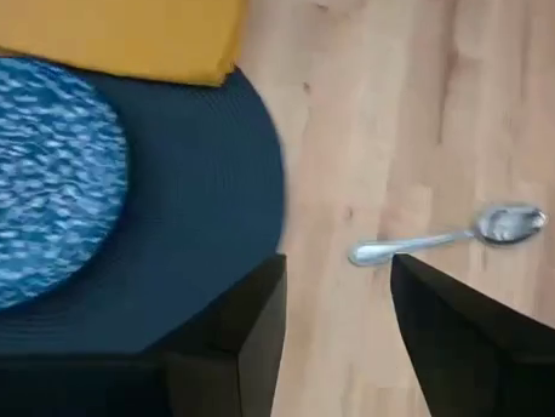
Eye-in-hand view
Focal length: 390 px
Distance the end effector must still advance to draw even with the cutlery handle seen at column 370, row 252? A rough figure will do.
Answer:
21 centimeters more.
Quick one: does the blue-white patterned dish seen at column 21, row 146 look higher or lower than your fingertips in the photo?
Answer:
In the photo, the blue-white patterned dish seen at column 21, row 146 appears higher than the fingertips.
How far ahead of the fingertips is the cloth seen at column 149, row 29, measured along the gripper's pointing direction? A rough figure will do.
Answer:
The cloth seen at column 149, row 29 is 31 centimeters ahead.
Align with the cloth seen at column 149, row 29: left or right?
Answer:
Left, judging by the image.
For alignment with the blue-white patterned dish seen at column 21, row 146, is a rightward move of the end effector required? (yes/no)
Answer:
No
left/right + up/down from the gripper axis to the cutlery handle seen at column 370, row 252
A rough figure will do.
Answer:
Move the gripper 5 centimeters to the right and 11 centimeters down.
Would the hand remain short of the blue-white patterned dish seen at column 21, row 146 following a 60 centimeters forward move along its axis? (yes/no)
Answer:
No
